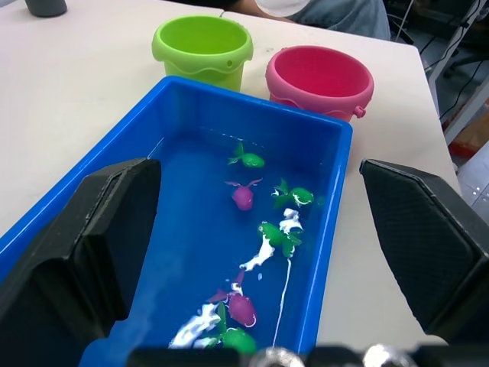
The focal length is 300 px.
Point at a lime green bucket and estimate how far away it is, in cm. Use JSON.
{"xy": [208, 43], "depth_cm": 40.0}
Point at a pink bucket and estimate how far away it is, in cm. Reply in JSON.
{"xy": [318, 79], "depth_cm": 37.2}
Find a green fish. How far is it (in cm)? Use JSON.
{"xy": [299, 195], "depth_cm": 29.7}
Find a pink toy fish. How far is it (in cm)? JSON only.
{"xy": [243, 195], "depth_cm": 28.4}
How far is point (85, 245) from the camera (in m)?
0.06
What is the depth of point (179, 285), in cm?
23.1
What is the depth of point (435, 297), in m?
0.07
